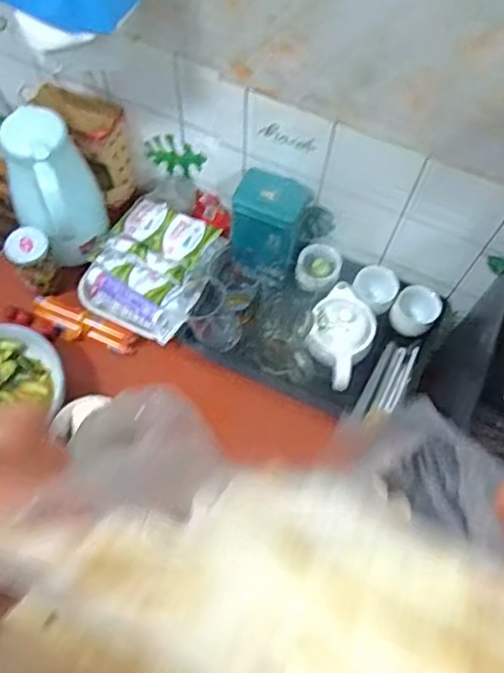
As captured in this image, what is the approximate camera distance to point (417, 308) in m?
0.898

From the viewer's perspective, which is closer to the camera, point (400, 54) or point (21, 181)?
point (400, 54)

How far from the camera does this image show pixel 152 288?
0.912 metres

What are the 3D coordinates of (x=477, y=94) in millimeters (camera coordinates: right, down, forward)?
(230, -247, 610)

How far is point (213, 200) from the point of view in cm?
96.5

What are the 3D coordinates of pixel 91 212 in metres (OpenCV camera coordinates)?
(-0.245, -0.189, 0.907)

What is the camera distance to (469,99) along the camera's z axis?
2.031 ft

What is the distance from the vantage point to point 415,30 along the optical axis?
0.589m

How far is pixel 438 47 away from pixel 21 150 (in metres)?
0.512

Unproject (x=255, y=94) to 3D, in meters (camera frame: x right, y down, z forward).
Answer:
(0.004, -0.303, 0.748)

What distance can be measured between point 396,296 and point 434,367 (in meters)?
0.169

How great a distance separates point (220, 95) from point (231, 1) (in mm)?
138

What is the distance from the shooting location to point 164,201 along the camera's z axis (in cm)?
95.9

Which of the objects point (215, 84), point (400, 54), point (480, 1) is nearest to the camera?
point (480, 1)

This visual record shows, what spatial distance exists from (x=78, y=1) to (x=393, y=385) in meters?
0.626

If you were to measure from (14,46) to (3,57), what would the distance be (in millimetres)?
43

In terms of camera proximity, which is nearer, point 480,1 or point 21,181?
point 480,1

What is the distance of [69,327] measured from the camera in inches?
35.72

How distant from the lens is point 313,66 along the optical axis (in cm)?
68.0

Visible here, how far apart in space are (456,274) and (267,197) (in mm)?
305

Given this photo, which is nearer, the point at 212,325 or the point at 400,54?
the point at 400,54

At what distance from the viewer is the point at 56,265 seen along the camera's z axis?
2.917ft

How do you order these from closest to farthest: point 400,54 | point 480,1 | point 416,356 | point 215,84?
point 480,1
point 400,54
point 215,84
point 416,356
